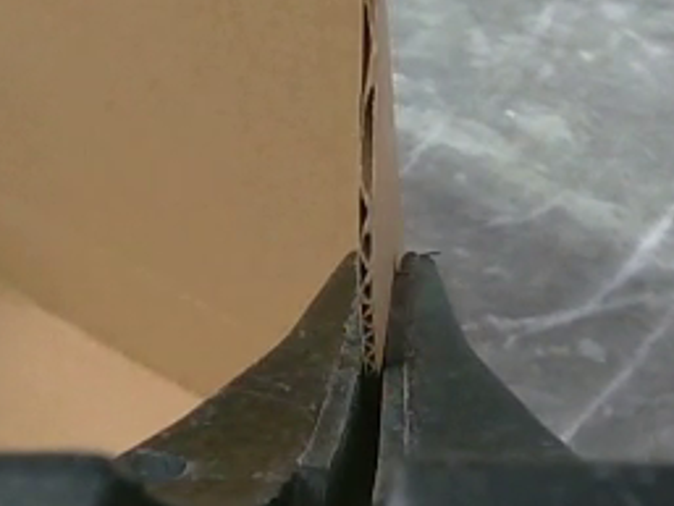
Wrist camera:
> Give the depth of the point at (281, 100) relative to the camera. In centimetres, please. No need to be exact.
Maybe 16 cm.
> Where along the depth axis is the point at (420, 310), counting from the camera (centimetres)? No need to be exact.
Around 12 cm.
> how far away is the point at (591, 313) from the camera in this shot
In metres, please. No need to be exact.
0.32 m.
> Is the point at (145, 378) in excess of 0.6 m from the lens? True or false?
false
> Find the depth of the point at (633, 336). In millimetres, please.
Around 312 mm.
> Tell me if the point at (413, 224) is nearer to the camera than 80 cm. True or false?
true
